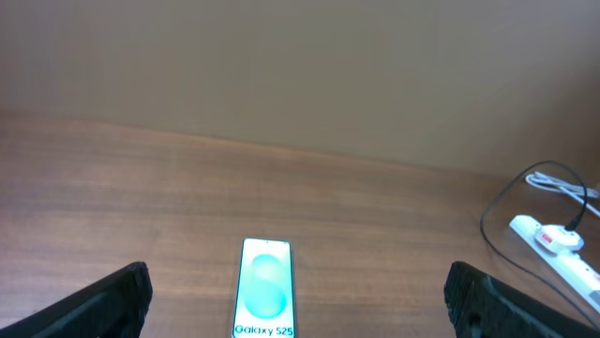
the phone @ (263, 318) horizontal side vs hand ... Left
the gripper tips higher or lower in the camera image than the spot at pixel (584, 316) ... Higher
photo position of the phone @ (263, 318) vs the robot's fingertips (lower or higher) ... Lower
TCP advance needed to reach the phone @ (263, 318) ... 16.2 cm
